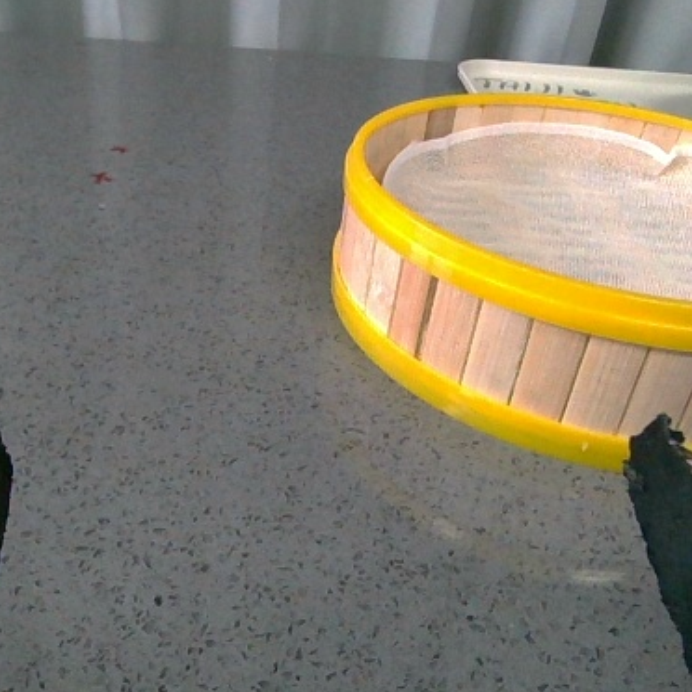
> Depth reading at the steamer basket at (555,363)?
The camera's distance to the steamer basket at (555,363) comes out to 24.4cm.
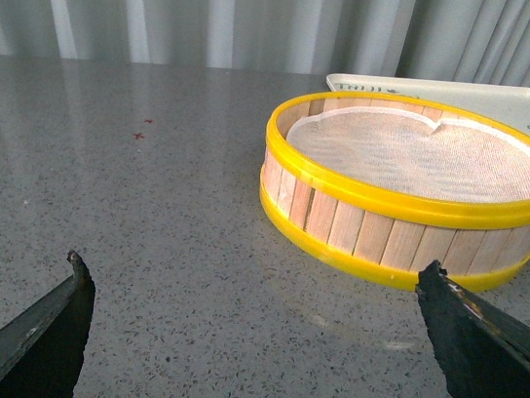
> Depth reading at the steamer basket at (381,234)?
The camera's distance to the steamer basket at (381,234) comes out to 24.2cm.
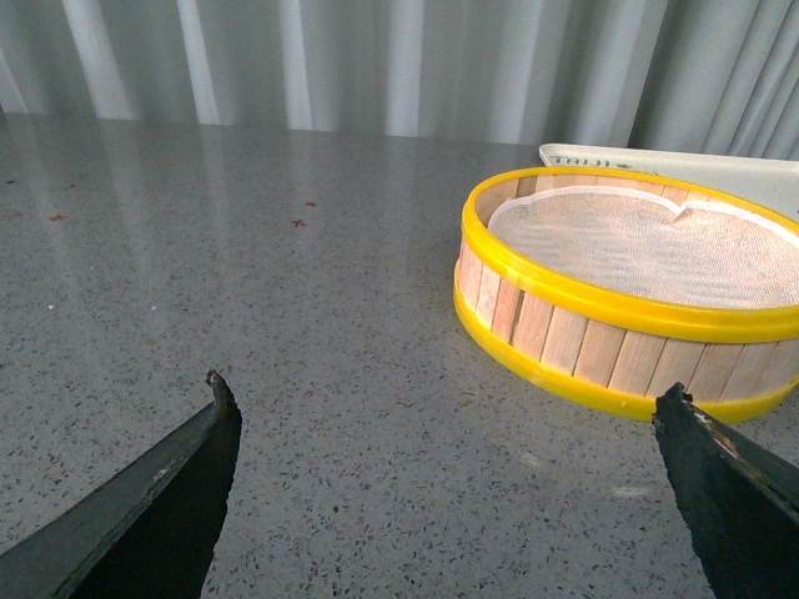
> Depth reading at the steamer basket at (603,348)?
The camera's distance to the steamer basket at (603,348) comes out to 24.3cm.
